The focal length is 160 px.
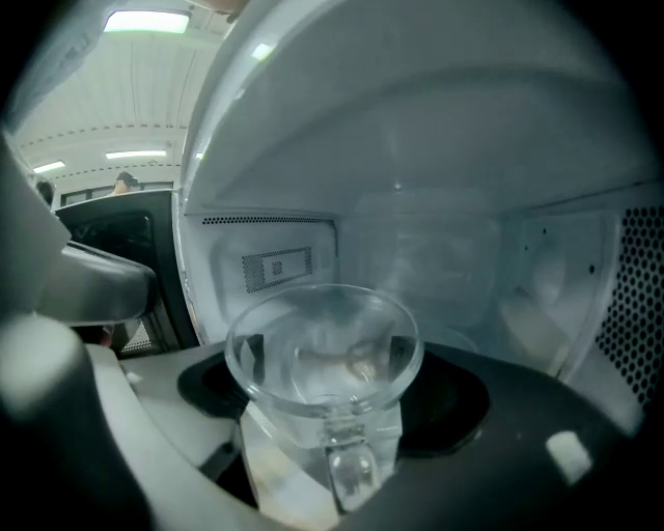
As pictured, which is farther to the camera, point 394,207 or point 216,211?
point 394,207

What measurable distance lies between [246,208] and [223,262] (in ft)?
0.227

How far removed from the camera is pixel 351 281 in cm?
32.4

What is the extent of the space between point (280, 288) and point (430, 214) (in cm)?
25.9

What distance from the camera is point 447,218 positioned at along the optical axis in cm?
18.9

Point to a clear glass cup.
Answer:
(324, 357)

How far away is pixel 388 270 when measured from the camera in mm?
272

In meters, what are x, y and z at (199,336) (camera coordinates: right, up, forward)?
(-0.148, -0.083, 0.138)

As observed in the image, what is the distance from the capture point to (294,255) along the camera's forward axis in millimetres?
268

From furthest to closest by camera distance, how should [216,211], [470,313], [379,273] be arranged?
1. [379,273]
2. [470,313]
3. [216,211]

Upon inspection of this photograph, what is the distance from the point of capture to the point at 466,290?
0.188 metres

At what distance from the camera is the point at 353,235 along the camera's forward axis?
0.299m

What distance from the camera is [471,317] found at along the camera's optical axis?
0.182m

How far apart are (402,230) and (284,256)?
19.7 cm

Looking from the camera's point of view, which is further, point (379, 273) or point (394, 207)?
point (379, 273)

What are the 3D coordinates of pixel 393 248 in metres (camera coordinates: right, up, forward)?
(0.108, 0.026, 0.257)

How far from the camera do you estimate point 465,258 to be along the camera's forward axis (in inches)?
7.25

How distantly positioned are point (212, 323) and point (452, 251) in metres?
0.325
